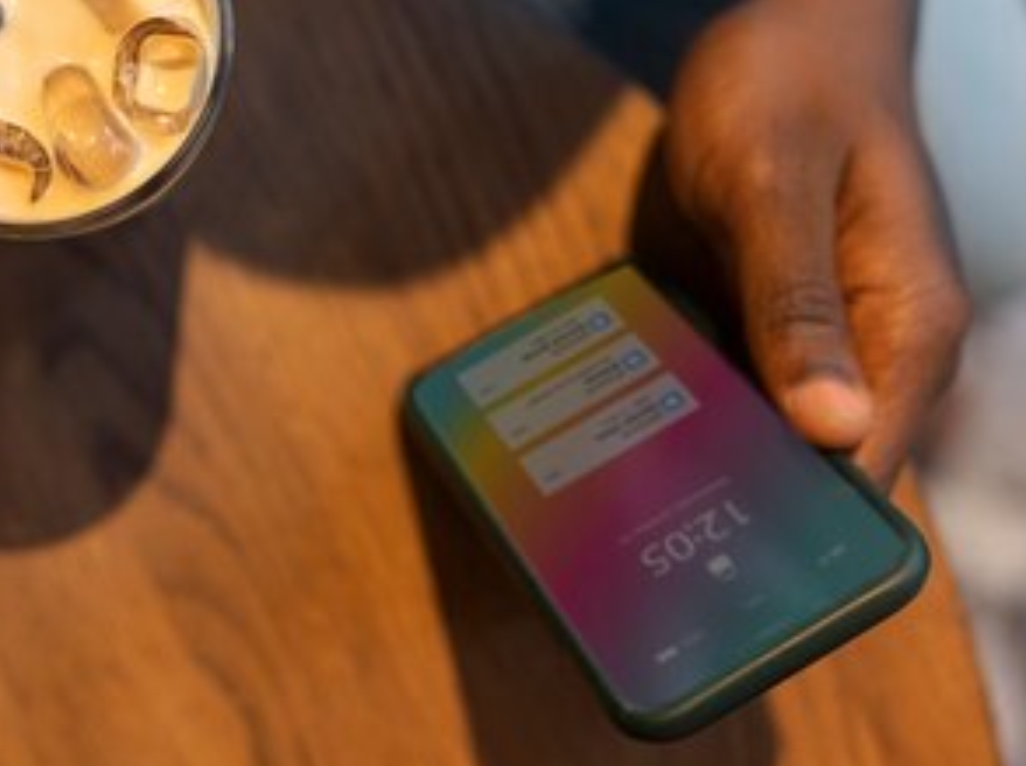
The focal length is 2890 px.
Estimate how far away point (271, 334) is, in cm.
79.0
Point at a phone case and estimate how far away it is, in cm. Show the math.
Pixel: (733, 676)
Edge pixels: (407, 424), (835, 648)
Span in pixels = √((835 - 407)² + (648 - 424)²) = 483 px
True span ≈ 11.9 cm
Distance from the camera = focal length × true span / span in pixels = 2890 × 11.9 / 483 = 71.2 cm
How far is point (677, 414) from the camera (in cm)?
75.1
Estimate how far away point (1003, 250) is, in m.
1.013
